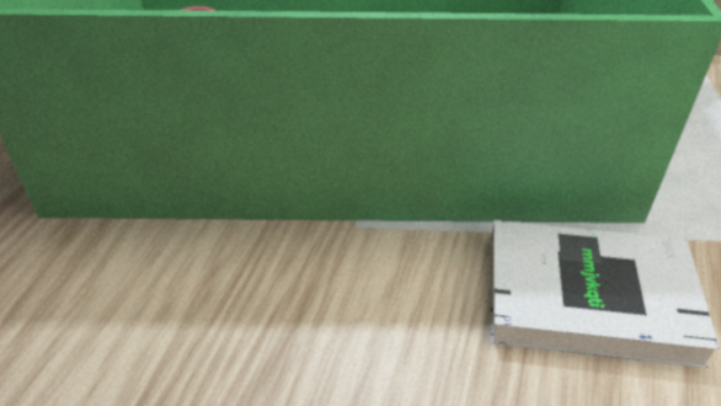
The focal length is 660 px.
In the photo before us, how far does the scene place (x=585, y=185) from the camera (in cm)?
61.7

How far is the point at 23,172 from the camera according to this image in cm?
61.8

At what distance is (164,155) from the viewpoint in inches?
23.64

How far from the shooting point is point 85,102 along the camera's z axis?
56.2 centimetres

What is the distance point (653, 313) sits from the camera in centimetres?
53.9

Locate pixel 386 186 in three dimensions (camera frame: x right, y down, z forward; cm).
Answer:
(2.5, -1.6, 62.2)

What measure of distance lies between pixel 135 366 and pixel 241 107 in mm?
228

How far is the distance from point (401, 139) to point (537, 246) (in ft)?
0.509

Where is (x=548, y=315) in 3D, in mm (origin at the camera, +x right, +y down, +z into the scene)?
(153, 91, 538)

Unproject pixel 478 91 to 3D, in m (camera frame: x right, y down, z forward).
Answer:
(0.098, -0.093, 0.547)

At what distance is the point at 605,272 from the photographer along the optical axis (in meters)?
0.570

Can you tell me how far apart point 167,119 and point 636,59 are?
39.3 cm

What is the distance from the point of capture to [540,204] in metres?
0.636

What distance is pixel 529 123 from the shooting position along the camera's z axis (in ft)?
1.867

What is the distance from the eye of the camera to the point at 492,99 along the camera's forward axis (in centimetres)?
55.2
